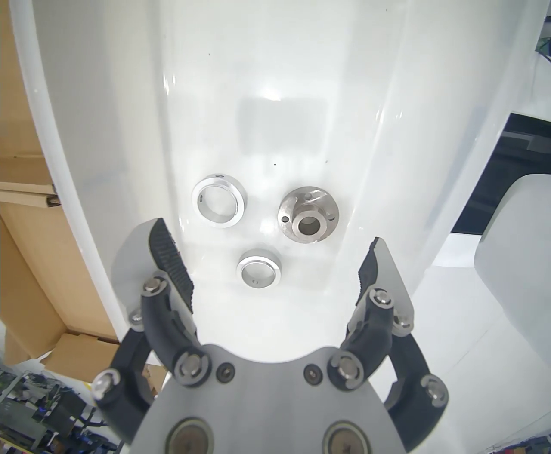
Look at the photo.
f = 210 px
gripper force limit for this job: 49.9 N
Can you tell me which is farther away, the spot at pixel column 427, row 428 or the flanged hub at column 308, row 214? Use a full sentence.
=> For the spot at pixel column 427, row 428 versus the flanged hub at column 308, row 214, the deeper object is the flanged hub at column 308, row 214.
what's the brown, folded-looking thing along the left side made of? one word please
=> cardboard
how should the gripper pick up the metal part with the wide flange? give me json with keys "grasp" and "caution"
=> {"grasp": "close the fingers gently around opposite sides of the outer rim", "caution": "avoid scratching the metal or letting it slip"}
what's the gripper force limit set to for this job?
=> 49.9 N
Find the distance between the flanged hub at column 308, row 214 and the spot at pixel column 63, row 271. Use m. Use a full sentence.
=> distance from the flanged hub at column 308, row 214 to the spot at pixel column 63, row 271 is roughly 0.343 metres
How far is the spot at pixel column 469, row 35 from where the picture was taken? Use m. Use a full sentence.
=> The spot at pixel column 469, row 35 lies at roughly 0.121 metres from the camera.
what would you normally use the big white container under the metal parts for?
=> it's normally used to hold parts or other items and keep them together.
